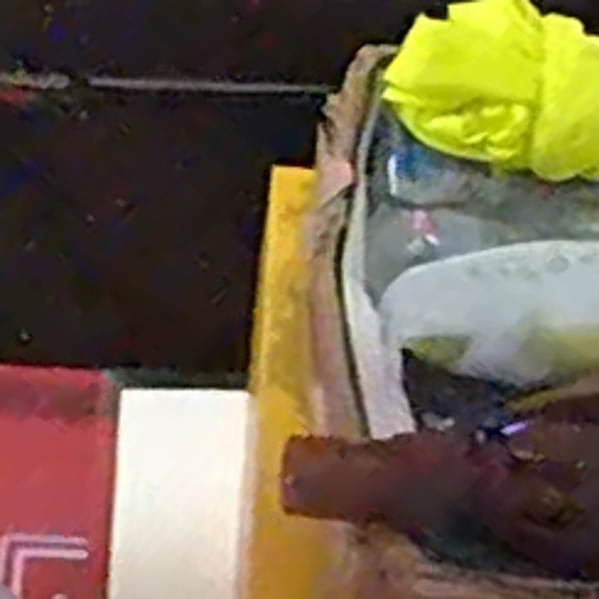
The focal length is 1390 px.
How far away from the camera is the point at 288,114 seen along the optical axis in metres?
0.51

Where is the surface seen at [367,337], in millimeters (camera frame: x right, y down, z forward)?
(17, 10, 363)

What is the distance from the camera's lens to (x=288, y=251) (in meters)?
0.49

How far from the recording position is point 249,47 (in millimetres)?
515

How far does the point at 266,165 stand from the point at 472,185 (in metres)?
0.13

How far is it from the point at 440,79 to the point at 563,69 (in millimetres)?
35

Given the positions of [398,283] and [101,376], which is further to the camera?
[101,376]

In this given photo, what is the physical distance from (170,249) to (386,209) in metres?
0.18

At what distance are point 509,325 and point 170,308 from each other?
23.9 cm

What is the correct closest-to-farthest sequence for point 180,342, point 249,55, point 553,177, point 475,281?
point 475,281 → point 553,177 → point 249,55 → point 180,342

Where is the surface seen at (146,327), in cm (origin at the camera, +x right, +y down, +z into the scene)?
(-6.4, 1.2, 57.9)

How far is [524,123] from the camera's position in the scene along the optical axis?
39.6cm

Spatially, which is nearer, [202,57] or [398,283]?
[398,283]

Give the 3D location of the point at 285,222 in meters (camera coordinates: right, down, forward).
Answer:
(-0.005, -0.028, 0.504)

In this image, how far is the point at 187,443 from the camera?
1.902 feet

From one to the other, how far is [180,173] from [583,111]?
0.20 m

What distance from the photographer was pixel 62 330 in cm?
58.9

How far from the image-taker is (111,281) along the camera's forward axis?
57.6cm

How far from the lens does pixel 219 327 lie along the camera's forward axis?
569mm

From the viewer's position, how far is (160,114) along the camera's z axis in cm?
53.6

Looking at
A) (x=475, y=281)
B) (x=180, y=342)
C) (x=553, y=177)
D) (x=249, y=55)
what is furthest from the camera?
(x=180, y=342)

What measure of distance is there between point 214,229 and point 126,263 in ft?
0.15
